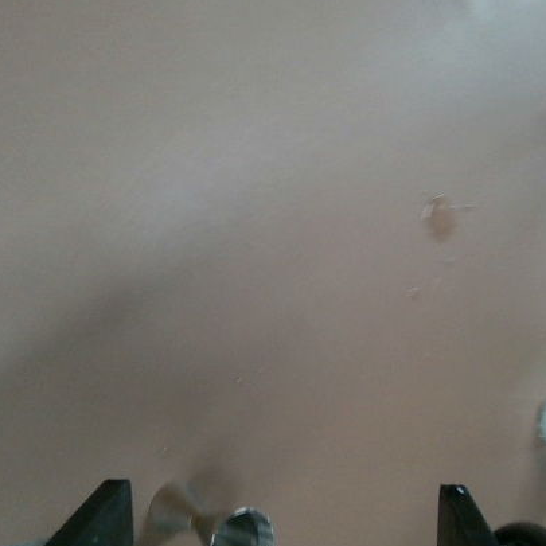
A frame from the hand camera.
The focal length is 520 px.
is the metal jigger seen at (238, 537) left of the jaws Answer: Yes.
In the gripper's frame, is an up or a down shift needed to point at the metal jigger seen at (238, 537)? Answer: Down.
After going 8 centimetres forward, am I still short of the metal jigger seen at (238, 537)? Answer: Yes.
